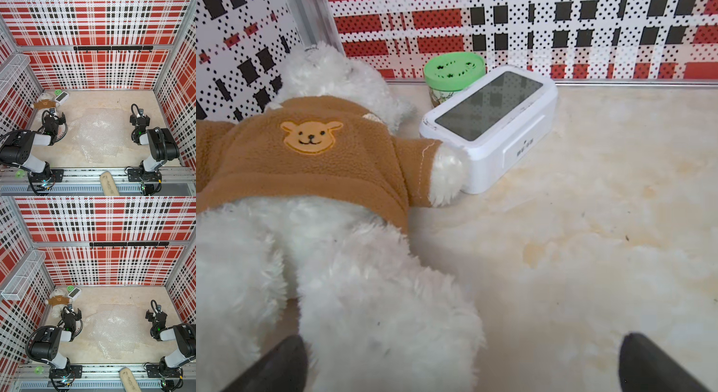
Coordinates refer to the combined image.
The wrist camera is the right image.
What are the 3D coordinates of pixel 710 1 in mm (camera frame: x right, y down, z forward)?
(295, -212, 356)

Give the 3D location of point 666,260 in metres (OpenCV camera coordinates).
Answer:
(0.148, 0.041, 0.229)

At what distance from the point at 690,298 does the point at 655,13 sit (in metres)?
0.330

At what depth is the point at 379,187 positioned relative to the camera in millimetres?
215

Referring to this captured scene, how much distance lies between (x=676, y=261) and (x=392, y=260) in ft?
0.640

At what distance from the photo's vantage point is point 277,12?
15.11 inches

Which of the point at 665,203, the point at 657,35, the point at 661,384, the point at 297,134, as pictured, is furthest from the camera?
the point at 657,35

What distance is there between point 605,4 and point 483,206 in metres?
0.296

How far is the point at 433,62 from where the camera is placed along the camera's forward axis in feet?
1.261

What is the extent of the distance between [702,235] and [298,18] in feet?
1.628

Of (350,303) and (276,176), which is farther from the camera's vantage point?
(276,176)

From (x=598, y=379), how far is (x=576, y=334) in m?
0.024

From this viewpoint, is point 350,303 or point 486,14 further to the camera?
point 486,14

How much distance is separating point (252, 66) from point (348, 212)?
0.922 ft

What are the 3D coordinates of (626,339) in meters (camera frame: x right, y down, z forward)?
(0.048, 0.038, 0.094)

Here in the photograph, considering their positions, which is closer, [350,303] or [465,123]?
[350,303]

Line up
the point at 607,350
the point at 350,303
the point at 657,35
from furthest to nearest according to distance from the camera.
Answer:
the point at 657,35, the point at 607,350, the point at 350,303

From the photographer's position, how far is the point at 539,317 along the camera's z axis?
21.6 cm

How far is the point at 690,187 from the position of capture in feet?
0.885

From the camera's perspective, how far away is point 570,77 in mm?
447

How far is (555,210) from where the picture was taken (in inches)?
10.71

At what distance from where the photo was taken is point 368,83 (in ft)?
0.978

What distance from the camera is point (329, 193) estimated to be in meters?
0.198
